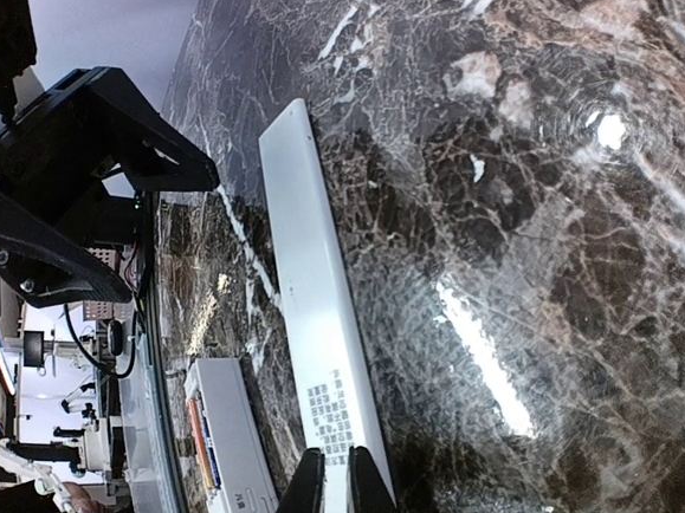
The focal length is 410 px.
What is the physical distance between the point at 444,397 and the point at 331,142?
8.7 cm

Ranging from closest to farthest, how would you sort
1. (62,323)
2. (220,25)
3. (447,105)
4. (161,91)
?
(447,105)
(220,25)
(161,91)
(62,323)

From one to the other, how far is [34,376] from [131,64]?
345.1 cm

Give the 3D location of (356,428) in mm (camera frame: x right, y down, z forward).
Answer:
(4, 45, 99)

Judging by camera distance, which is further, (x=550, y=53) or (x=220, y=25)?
(x=220, y=25)

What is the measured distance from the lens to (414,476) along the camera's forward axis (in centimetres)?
8.7

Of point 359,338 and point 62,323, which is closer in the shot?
point 359,338

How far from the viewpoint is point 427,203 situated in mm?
93

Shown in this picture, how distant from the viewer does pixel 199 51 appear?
35.4 cm

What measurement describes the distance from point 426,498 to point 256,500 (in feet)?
0.271

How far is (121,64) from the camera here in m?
0.488

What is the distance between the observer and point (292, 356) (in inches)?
5.01

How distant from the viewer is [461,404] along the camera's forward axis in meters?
0.079

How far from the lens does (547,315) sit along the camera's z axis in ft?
0.216

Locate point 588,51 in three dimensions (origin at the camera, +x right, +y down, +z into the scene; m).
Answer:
(0.046, -0.038, 0.060)

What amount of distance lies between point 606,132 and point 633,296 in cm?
2.8

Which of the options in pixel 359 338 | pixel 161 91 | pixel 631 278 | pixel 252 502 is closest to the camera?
pixel 631 278

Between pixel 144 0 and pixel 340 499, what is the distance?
0.595m

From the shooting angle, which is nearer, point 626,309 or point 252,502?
point 626,309

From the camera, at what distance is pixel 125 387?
1.983 ft

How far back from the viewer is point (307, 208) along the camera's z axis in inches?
5.17

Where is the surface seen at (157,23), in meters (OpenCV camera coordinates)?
(-0.256, -0.327, 0.462)

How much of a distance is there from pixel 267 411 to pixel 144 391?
1.116 ft
